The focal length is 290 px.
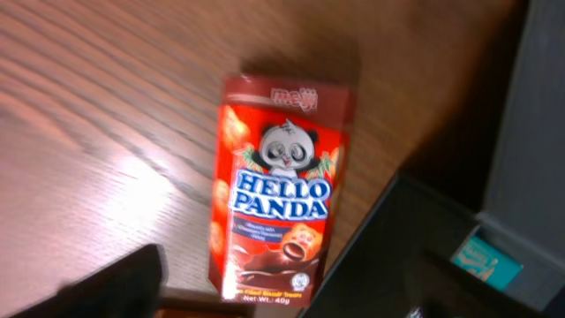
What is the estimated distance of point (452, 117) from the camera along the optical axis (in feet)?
0.677

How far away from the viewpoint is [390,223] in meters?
0.193

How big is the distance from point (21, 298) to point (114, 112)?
163 millimetres

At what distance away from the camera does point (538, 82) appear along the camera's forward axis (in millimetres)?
159

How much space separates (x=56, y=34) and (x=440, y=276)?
9.12 inches

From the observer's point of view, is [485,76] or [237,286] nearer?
[237,286]

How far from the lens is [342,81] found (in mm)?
194

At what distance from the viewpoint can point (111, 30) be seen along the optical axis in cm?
17.5

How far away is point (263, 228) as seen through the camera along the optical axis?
171 millimetres

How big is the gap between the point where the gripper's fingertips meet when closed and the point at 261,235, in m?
0.079

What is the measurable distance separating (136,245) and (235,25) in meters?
0.171

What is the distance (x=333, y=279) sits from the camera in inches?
8.78

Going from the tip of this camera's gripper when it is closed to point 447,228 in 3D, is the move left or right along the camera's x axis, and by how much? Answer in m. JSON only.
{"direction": "right", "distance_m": 0.087}

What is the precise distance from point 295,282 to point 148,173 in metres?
0.123

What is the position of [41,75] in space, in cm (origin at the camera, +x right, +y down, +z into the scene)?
(-15.2, -5.3, 17.8)

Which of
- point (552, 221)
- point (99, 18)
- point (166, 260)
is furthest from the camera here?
point (166, 260)

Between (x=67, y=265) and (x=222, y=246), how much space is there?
13.1 centimetres

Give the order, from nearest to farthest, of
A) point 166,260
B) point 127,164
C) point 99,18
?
1. point 99,18
2. point 127,164
3. point 166,260

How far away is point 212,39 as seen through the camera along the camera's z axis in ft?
0.593

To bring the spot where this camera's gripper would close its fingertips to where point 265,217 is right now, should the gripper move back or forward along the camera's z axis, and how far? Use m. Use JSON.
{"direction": "forward", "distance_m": 0.074}

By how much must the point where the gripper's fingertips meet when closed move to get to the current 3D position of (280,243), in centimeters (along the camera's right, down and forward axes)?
(-0.2, 1.7, 7.9)

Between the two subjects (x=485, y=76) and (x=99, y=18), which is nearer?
(x=99, y=18)

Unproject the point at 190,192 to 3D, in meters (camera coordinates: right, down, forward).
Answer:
(-0.068, 0.023, 0.205)

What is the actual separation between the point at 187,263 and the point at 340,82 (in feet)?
0.572

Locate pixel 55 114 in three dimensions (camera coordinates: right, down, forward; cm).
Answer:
(-14.9, -2.9, 18.4)

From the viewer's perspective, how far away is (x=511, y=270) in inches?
7.61

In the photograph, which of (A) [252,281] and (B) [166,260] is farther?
(B) [166,260]
